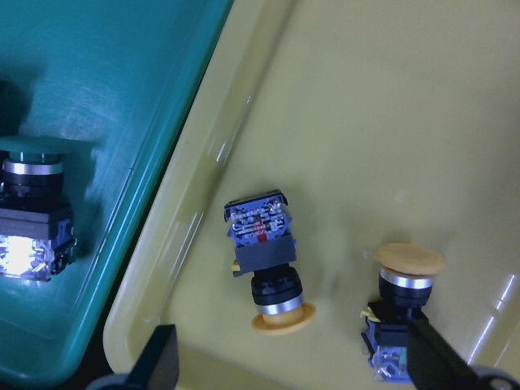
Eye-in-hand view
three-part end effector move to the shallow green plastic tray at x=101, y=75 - 4.2 in left, then 4.7 in up, then 2.9 in forward
